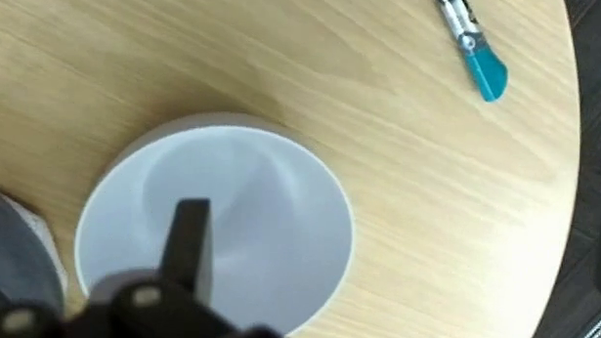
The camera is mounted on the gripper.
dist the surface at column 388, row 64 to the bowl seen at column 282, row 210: 121mm
